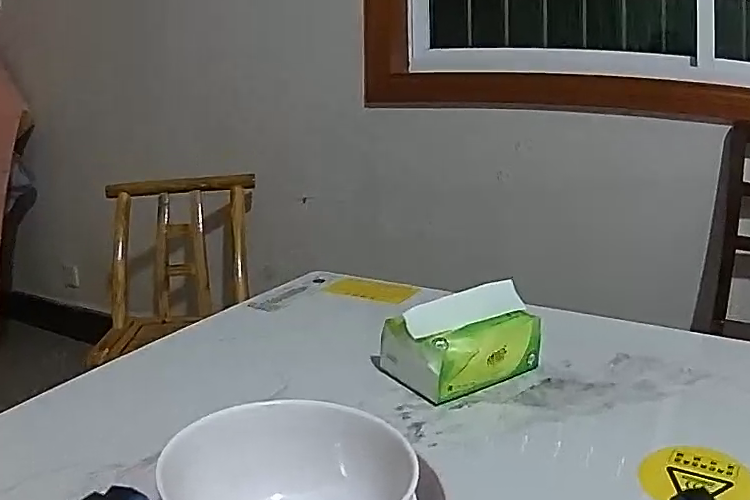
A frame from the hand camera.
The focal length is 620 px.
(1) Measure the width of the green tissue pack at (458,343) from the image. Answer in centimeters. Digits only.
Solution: 9.3
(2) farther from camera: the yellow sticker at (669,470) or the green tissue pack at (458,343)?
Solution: green tissue pack
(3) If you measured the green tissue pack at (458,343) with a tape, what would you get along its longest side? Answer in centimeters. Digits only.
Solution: 15.9
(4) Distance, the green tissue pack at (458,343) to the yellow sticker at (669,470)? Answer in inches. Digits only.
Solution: 8.6
